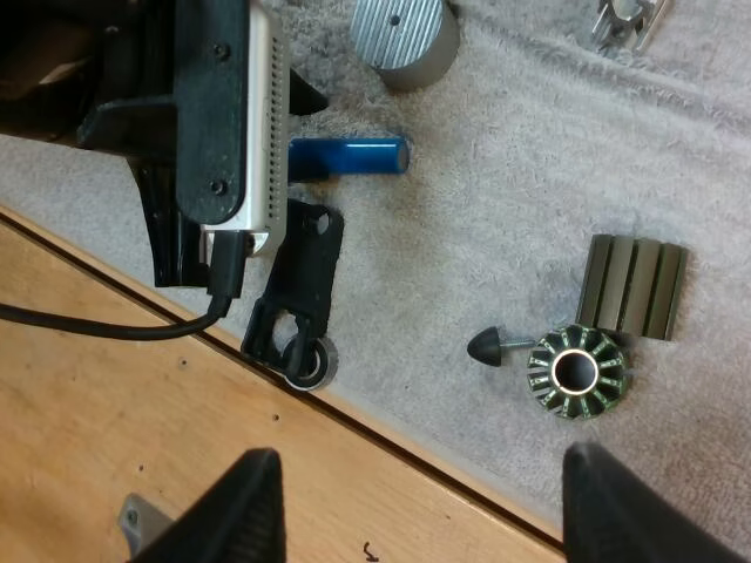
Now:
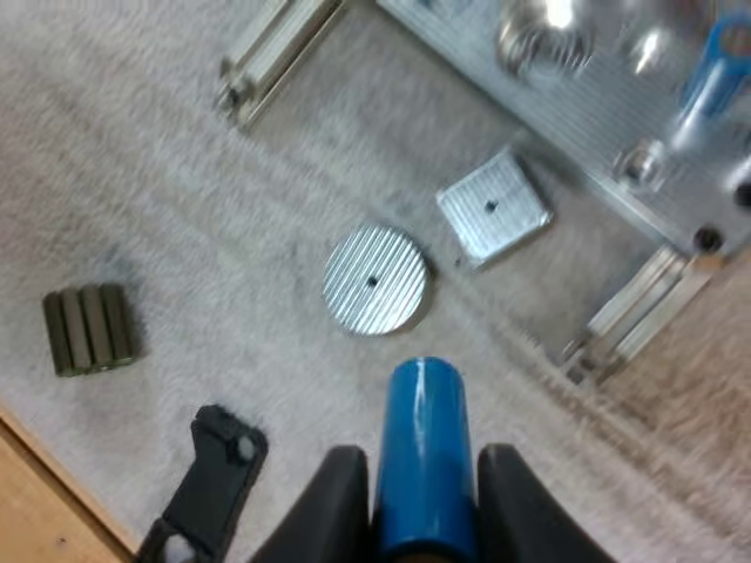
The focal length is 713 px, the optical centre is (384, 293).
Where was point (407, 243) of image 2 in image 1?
out of view
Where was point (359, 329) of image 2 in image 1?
[393, 65]
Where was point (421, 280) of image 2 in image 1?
[438, 5]
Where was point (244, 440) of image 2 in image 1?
[323, 217]
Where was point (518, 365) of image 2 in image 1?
[553, 64]
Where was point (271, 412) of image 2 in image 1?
[338, 190]
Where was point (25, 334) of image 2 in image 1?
[118, 198]
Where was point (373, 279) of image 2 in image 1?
[396, 18]
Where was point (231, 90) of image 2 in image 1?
out of view
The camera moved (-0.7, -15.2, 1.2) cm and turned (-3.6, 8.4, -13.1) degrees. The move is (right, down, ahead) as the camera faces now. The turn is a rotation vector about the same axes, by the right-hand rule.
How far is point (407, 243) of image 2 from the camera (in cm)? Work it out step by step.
In image 1: out of view, so can't triangulate
Estimated depth ≈ 33.0 cm
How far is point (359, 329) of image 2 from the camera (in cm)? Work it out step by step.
In image 1: (393, 65)
Lens distortion: small
With the camera's turn undone = (393, 65) rotated by (3.6, -8.4, 13.1) degrees = (346, 10)
Parallax in y = 10 - 329 = -319 px
Pixels from centre = 10 - 293 = -283 px
Depth = (focal length × move down - pixels from centre × move ahead) / parallax = (713 × (-15.2) - (-283) × 1.2) / (-319) = (-10837.6 - (-339.6)) / (-319) = -10498 / (-319) = 32.9 cm
